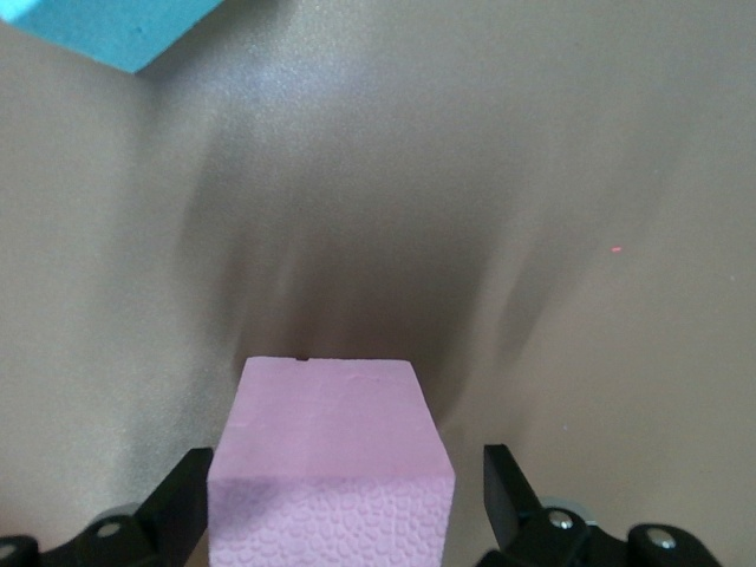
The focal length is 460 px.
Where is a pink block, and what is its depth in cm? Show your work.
Pixel: (332, 473)
Opposite edges: (214, 461), (448, 461)
Size in the image = 448 - 214 = 234 px
Actual size: about 5.8 cm
Depth = focal length * actual size / size in the image = 460 * 5.8 / 234 = 11.4 cm
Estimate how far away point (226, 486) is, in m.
0.10
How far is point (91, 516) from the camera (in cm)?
17.2
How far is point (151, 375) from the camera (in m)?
0.16
